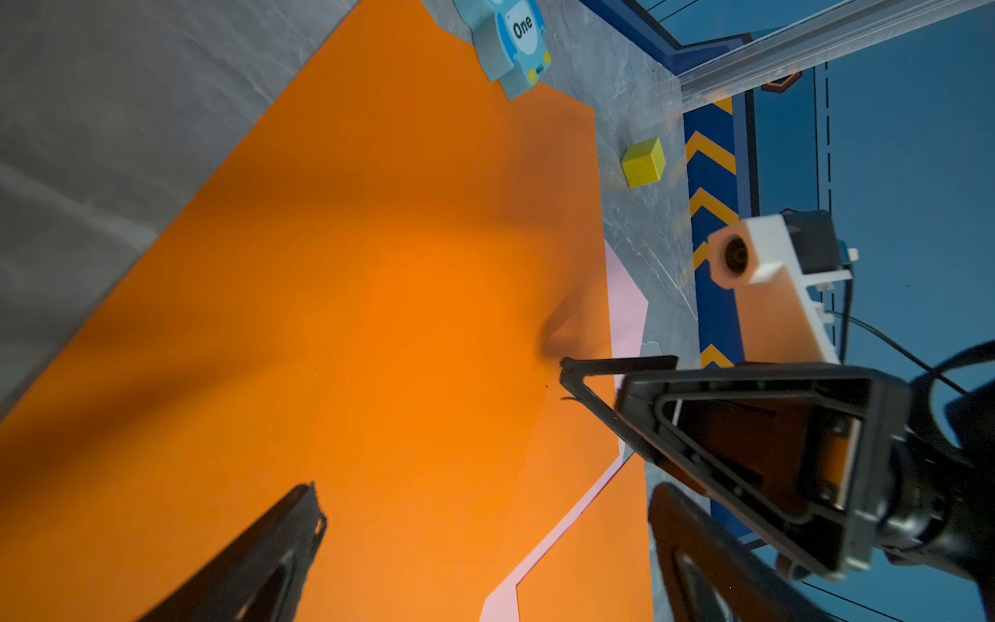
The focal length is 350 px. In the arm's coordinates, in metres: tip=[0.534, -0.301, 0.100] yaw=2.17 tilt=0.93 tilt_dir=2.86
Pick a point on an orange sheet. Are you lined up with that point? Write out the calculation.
Orange sheet: at (340, 327)
Where the gripper would land if it went straight down: (356, 440)
Gap right in the image ≈ -0.009 m
Gap up in the image ≈ 0.045 m
Image right, in the arm's axes = (cos(yaw), sin(yaw)) = (cos(2.17), sin(2.17)) = (-0.564, 0.826)
Image up, in the arm's axes = (-sin(yaw), cos(yaw)) = (-0.826, -0.564)
Move = gap right × image right + gap up × image up = -0.009 × (-0.564, 0.826) + 0.045 × (-0.826, -0.564) = (-0.032, -0.033) m
New position = tip + move = (0.534, -0.301) + (-0.032, -0.033) = (0.502, -0.334) m
Length of the move = √((-0.032)² + (-0.033)²) = 0.046 m
Lined up (within 0.02 m)? 0.046 ≥ 0.02, so no
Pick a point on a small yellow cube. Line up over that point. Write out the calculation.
Small yellow cube: at (644, 160)
Where the gripper would land if it went straight down: (356, 440)
Gap right in the image ≈ 0.266 m
Gap up in the image ≈ 0.195 m
Image right, in the arm's axes = (cos(yaw), sin(yaw)) = (cos(2.17), sin(2.17)) = (-0.564, 0.826)
Image up, in the arm's axes = (-sin(yaw), cos(yaw)) = (-0.826, -0.564)
Move = gap right × image right + gap up × image up = 0.266 × (-0.564, 0.826) + 0.195 × (-0.826, -0.564) = (-0.311, 0.110) m
New position = tip + move = (0.534, -0.301) + (-0.311, 0.110) = (0.223, -0.191) m
Length of the move = √((-0.311)² + 0.110²) = 0.330 m
Lined up before moving (within 0.02 m)? 0.330 ≥ 0.02, so no
